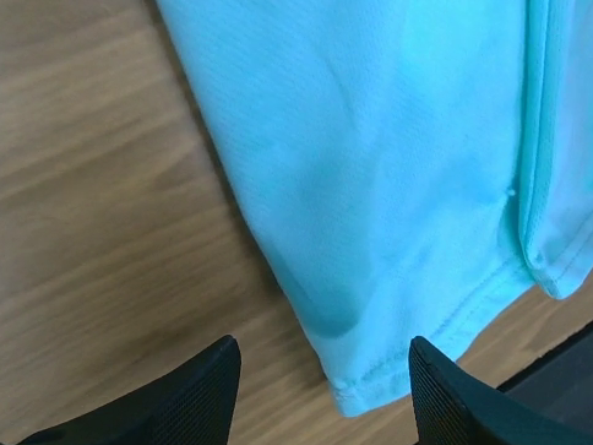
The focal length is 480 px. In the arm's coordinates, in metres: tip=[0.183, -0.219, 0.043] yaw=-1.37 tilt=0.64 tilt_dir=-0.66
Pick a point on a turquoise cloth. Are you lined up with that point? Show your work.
Turquoise cloth: pixel (431, 145)
Going straight down, the gripper lands at: (288, 310)
Gap right in the image ≈ 0.055 m
Gap up in the image ≈ 0.052 m
Image right, in the arm's axes = (cos(yaw), sin(yaw)) = (cos(-1.37), sin(-1.37)) = (0.199, -0.980)
Image up, in the arm's axes = (-sin(yaw), cos(yaw)) = (0.980, 0.199)
Move = gap right · image right + gap up · image up = 0.055 · (0.199, -0.980) + 0.052 · (0.980, 0.199) = (0.062, -0.044) m
New position = tip + move = (0.183, -0.219) + (0.062, -0.044) = (0.245, -0.263) m
Distance to move = √(0.062² + (-0.044)²) = 0.076 m
Lined up (within 0.02 m)? 0.076 ≥ 0.02, so no
